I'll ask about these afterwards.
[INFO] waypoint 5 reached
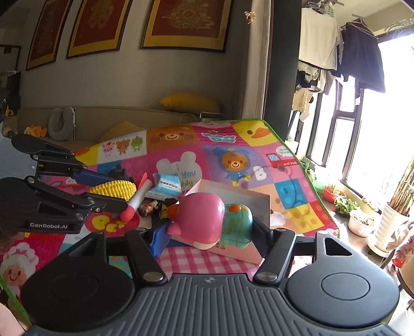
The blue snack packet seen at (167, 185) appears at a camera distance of 0.487 metres.
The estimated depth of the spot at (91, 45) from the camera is 1.244 metres.
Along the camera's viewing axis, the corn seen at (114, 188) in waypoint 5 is 0.181 metres out.
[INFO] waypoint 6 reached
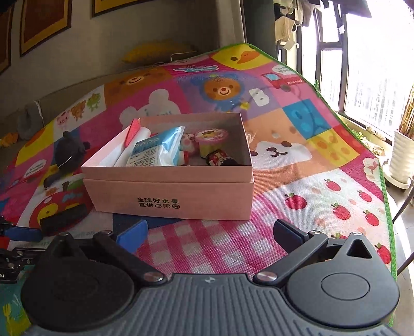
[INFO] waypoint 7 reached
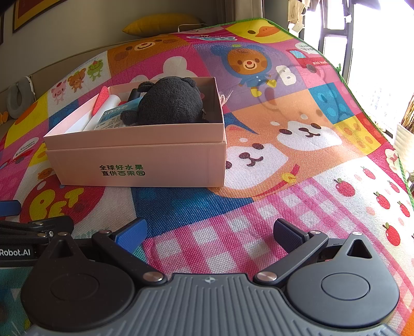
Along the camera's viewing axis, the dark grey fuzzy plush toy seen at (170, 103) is 0.179 metres out.
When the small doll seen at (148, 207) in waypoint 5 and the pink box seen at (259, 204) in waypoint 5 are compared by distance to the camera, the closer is the small doll.
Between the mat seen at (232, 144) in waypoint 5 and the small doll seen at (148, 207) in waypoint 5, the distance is 0.399 metres.
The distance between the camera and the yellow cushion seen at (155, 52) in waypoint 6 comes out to 0.867 metres.
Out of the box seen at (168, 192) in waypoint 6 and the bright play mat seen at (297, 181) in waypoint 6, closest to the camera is the box.
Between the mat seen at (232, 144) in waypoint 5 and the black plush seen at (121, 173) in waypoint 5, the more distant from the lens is the mat.
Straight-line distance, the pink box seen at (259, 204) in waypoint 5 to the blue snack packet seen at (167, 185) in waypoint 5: 0.249 metres.
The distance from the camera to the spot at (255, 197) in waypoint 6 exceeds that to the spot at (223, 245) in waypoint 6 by 0.061 metres.
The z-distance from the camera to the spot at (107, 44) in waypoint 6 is 0.973 metres.
